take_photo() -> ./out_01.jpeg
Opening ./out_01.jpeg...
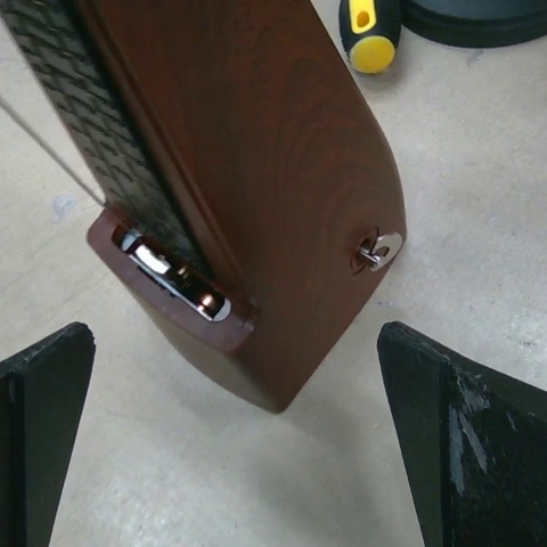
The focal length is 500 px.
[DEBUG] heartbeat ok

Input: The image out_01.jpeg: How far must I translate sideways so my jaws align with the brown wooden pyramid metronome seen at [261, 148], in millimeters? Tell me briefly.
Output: Should be 7 millimeters right.
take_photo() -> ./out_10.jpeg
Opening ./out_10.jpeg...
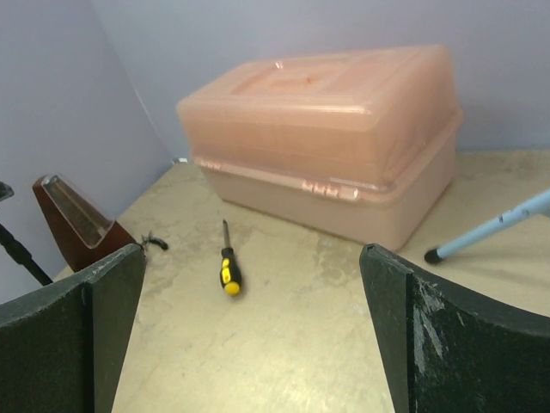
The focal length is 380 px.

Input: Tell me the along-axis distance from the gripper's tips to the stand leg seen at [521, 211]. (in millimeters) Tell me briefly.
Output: 124 millimeters more.
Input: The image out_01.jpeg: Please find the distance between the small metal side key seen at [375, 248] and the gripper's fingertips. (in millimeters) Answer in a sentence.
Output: Distance is 72 millimeters.
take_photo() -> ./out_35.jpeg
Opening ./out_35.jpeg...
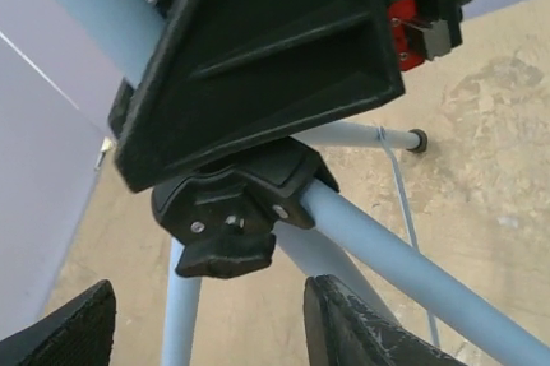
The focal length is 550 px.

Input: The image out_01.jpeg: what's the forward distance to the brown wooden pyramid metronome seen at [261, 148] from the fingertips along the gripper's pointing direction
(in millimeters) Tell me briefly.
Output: Around 24 millimeters forward.
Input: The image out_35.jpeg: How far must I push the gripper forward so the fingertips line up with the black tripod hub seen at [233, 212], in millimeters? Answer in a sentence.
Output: The black tripod hub seen at [233, 212] is 28 millimeters ahead.
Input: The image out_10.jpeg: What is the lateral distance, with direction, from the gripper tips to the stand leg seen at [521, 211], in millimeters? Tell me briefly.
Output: 237 millimeters right, more or less.
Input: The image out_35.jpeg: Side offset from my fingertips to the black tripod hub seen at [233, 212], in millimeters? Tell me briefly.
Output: Best guess: 4 millimeters right.
